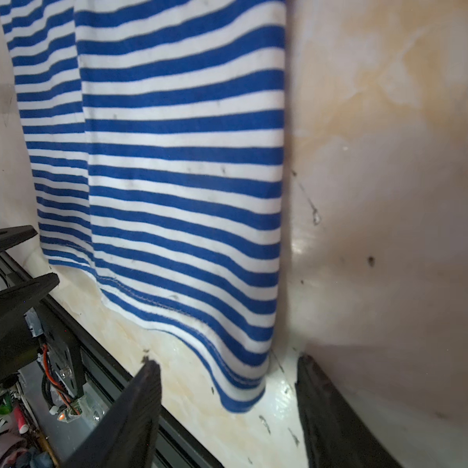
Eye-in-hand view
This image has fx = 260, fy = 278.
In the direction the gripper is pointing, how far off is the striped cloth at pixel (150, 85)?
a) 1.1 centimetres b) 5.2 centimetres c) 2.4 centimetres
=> b
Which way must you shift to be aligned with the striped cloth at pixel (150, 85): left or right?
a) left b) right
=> a
